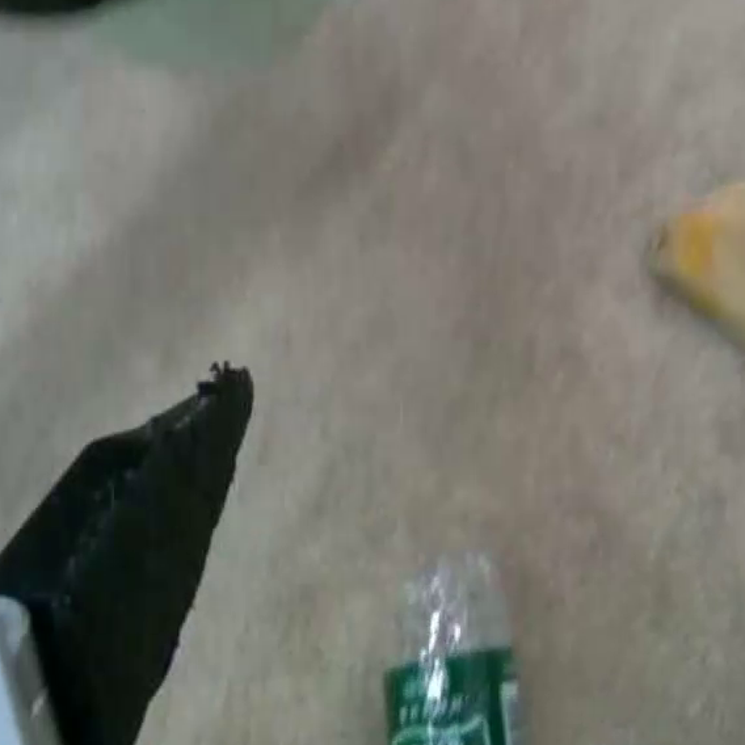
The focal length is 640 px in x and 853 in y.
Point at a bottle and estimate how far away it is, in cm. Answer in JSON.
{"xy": [454, 724], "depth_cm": 25.6}
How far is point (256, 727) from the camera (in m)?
0.320
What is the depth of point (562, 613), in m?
0.328
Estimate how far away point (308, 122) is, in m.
0.468
